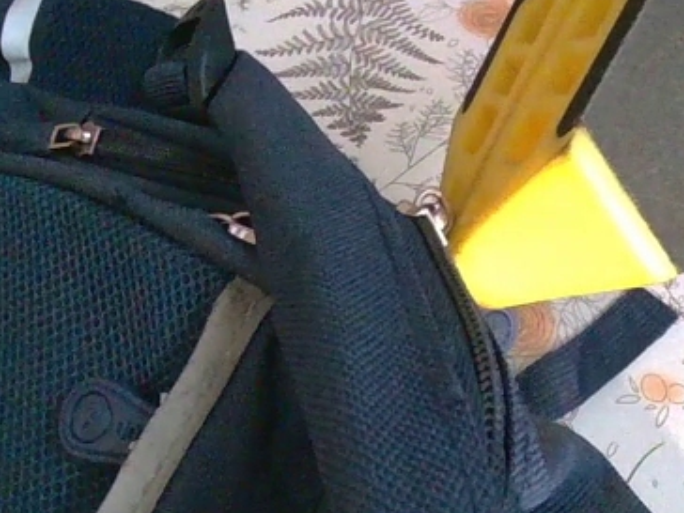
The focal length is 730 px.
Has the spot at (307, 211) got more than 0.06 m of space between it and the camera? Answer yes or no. Yes
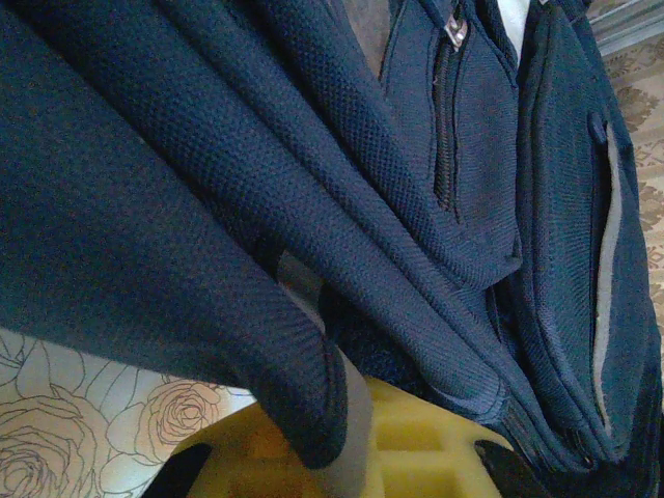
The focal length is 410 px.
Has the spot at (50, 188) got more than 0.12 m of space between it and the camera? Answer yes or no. No
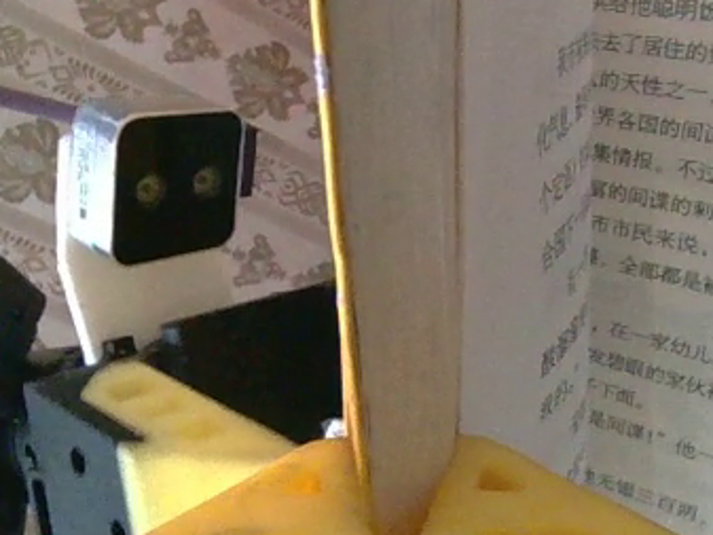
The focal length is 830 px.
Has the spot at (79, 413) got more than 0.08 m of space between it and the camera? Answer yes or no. Yes
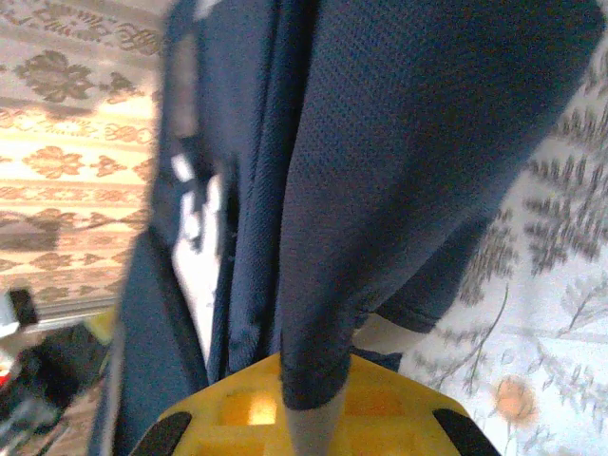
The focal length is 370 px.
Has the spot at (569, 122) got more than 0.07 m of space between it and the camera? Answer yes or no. Yes
